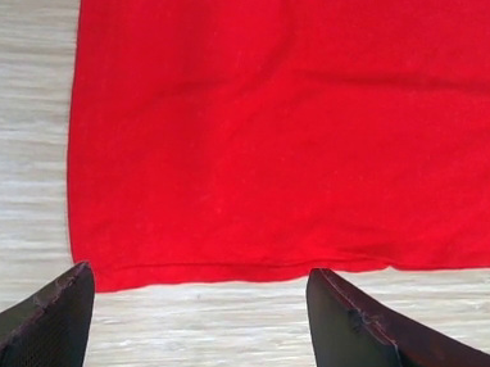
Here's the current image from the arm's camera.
How far would my fingertips travel in a straight line to get to the cloth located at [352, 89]?
Options: 18.9 centimeters | 8.8 centimeters
Answer: 18.9 centimeters
